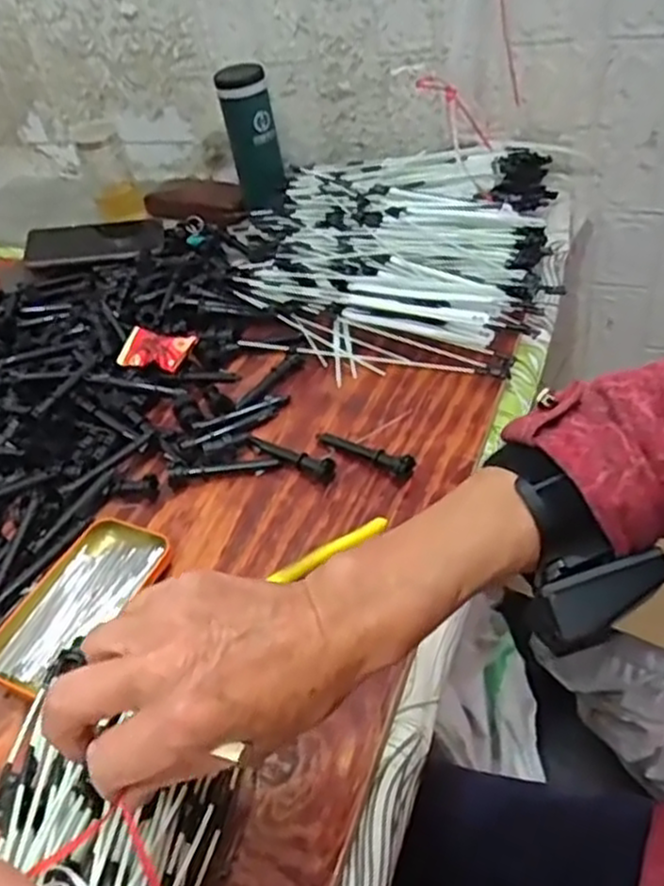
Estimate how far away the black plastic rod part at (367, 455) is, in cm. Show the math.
Opposite edges: (318, 442), (415, 468)
Actual size ≈ 8.3 cm
Apparent size = sqrt((415 - 318)^2 + (468 - 442)^2) = 100 px
Focal length ≈ 750 px
Distance from the camera = focal length * actual size / apparent size = 750 * 8.3 / 100 = 62.3 cm
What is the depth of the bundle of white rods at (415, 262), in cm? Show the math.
Opposite edges: (234, 279), (560, 279)
Actual size ≈ 35.1 cm
Apparent size = 560 - 234 = 326 px
Distance from the camera = focal length * actual size / apparent size = 750 * 35.1 / 326 = 80.8 cm
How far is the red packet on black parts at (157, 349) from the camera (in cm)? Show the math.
Opposite edges: (116, 362), (197, 338)
Actual size ≈ 8.3 cm
Apparent size = sqrt((197 - 116)^2 + (362 - 338)^2) = 84 px
Distance from the camera = focal length * actual size / apparent size = 750 * 8.3 / 84 = 74.1 cm
